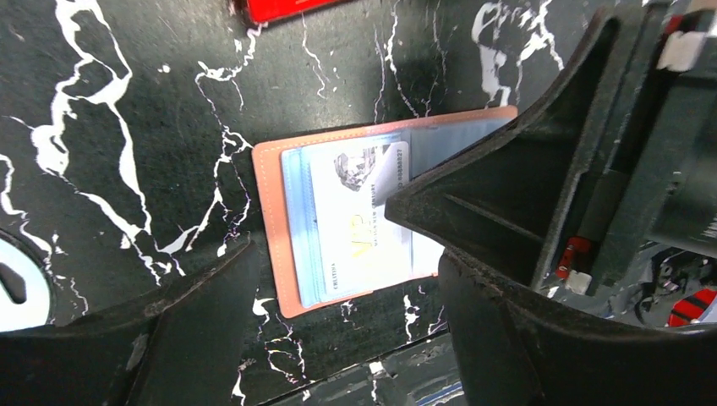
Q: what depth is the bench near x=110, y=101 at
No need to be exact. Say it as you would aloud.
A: fifteen centimetres
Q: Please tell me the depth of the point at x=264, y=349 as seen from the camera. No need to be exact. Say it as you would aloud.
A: twenty-two centimetres
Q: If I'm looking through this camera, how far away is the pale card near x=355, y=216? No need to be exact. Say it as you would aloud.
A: twenty centimetres
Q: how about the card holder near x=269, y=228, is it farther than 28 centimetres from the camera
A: nope
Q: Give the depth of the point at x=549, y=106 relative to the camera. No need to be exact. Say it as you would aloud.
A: twelve centimetres
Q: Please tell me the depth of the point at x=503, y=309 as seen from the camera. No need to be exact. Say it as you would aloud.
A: eight centimetres
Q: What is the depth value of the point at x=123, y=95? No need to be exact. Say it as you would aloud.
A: fifteen centimetres
